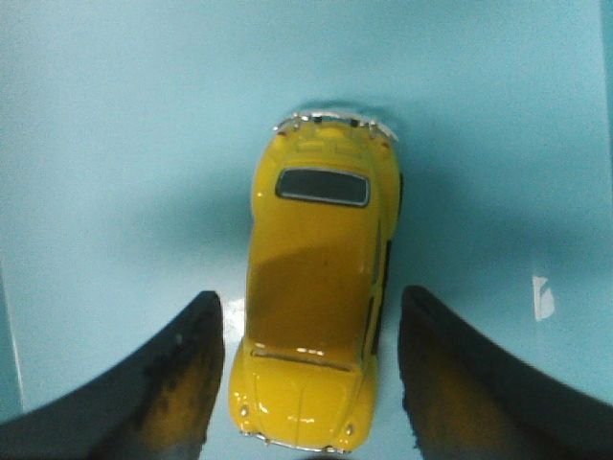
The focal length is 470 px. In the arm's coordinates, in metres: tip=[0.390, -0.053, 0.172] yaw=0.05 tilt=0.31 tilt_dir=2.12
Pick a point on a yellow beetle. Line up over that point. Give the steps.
Yellow beetle: at (322, 325)
Where the gripper would land: (311, 328)
Gap right in the picture ≈ 0.003 m
Gap up in the picture ≈ 0.001 m
Picture right, in the arm's axes = (cos(yaw), sin(yaw)) = (cos(0.05), sin(0.05)) = (0.999, 0.050)
Picture up, in the arm's axes = (-sin(yaw), cos(yaw)) = (-0.050, 0.999)
Move = gap right · picture right + gap up · picture up = 0.003 · (0.999, 0.050) + 0.001 · (-0.050, 0.999) = (0.003, 0.001) m
Target = tip + move = (0.390, -0.053) + (0.003, 0.001) = (0.393, -0.052) m
Length of the move = √(0.003² + 0.001²) = 0.003 m
Already lined up (within 0.02 m)? 0.003 < 0.02, so yes
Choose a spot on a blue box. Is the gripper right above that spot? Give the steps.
Blue box: at (115, 145)
Where the gripper would land: (311, 328)
Gap right in the picture ≈ -0.077 m
Gap up in the picture ≈ 0.049 m
Picture right, in the arm's axes = (cos(yaw), sin(yaw)) = (cos(0.05), sin(0.05)) = (0.999, 0.050)
Picture up, in the arm's axes = (-sin(yaw), cos(yaw)) = (-0.050, 0.999)
Move = gap right · picture right + gap up · picture up = -0.077 · (0.999, 0.050) + 0.049 · (-0.050, 0.999) = (-0.079, 0.045) m
Target = tip + move = (0.390, -0.053) + (-0.079, 0.045) = (0.311, -0.008) m
Length of the move = √((-0.079)² + 0.045²) = 0.091 m
Lined up (within 0.02 m)? 0.091 ≥ 0.02, so no
